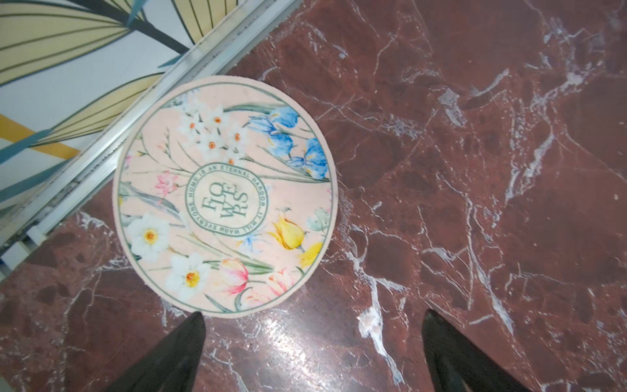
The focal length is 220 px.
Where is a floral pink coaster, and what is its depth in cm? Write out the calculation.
Pixel: (224, 193)
Edge pixels: (116, 171), (334, 220)
Span in the image = √((334 − 116)² + (220 − 171)²) = 223 px
True span ≈ 17.6 cm
Depth = focal length × true span / span in the image = 220 × 17.6 / 223 = 17.4 cm
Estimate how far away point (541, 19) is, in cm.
18.5
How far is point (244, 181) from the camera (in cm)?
17.6
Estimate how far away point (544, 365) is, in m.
0.19
